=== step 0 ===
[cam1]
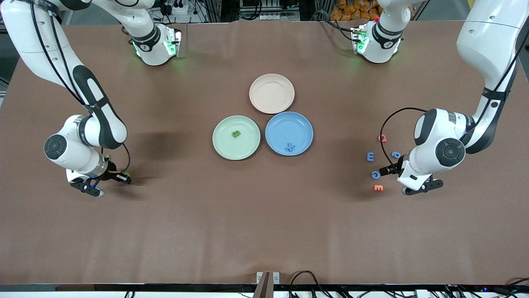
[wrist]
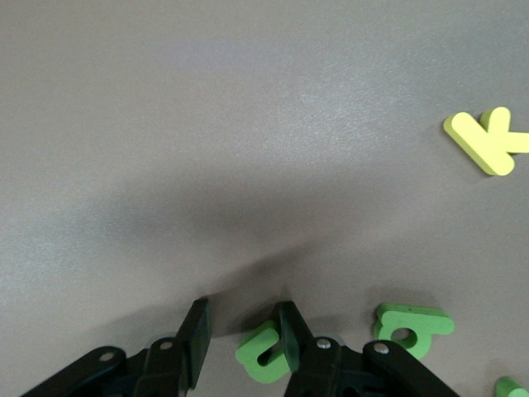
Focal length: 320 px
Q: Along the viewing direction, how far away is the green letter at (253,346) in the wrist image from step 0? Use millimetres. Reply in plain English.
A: The green letter at (253,346) in the wrist image from step 0 has a depth from the camera of 147 millimeters.
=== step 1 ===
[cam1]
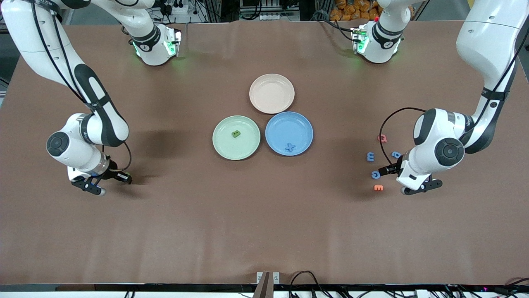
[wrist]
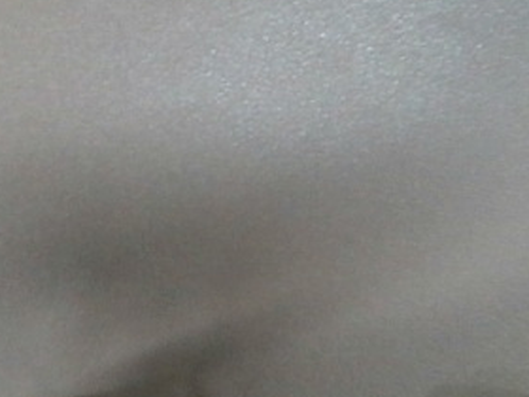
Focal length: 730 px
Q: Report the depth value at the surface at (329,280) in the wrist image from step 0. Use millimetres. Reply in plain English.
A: The surface at (329,280) in the wrist image from step 0 sits 149 millimeters from the camera.
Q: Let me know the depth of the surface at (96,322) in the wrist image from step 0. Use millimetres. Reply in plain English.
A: The distance between the lens and the surface at (96,322) in the wrist image from step 0 is 158 millimeters.
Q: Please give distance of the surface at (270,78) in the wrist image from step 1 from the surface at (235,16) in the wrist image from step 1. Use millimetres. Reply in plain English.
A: The 3D distance between the surface at (270,78) in the wrist image from step 1 and the surface at (235,16) in the wrist image from step 1 comes to 14 millimeters.
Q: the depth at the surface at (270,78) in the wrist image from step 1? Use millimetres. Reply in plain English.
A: The camera is separated from the surface at (270,78) in the wrist image from step 1 by 148 millimeters.
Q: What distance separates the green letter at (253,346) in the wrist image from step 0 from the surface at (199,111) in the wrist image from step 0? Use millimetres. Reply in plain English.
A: A straight line from the green letter at (253,346) in the wrist image from step 0 to the surface at (199,111) in the wrist image from step 0 would be 110 millimeters long.
